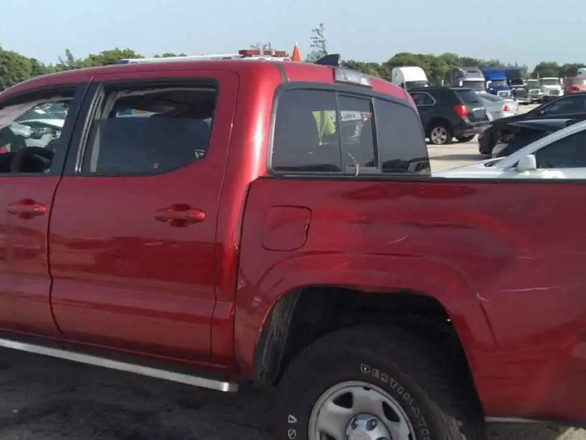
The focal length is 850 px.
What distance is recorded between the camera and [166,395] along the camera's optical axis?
5.14m

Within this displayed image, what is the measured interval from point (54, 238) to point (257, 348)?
1.29 m

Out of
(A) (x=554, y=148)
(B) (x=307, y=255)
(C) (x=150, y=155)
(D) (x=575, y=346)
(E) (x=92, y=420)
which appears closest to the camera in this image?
(D) (x=575, y=346)

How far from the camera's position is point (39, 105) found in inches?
186

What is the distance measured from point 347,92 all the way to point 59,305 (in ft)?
5.92

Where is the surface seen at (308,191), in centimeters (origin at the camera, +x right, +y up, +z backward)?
(6, 11, -343)

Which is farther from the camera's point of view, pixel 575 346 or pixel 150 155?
pixel 150 155

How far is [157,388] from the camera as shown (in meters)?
5.25

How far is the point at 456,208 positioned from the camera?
3.02 m

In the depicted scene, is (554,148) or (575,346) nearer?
(575,346)

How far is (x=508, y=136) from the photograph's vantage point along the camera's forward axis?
17.8 metres

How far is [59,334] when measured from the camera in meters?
4.32

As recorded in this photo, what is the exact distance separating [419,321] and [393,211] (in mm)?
513

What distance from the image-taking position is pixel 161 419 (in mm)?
4755

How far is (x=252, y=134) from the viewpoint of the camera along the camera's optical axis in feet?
12.3

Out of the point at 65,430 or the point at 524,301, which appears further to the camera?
the point at 65,430

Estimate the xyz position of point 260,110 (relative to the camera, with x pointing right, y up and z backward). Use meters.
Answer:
(-0.14, 0.48, -3.80)

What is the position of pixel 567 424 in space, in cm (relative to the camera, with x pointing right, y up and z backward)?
(96, -72, -292)

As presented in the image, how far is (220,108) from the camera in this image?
383 centimetres

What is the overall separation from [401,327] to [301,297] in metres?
0.46

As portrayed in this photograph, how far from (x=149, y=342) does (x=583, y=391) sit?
6.48 feet

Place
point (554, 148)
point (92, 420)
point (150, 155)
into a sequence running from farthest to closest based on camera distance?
point (554, 148) > point (92, 420) > point (150, 155)

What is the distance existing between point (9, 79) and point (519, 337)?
237ft
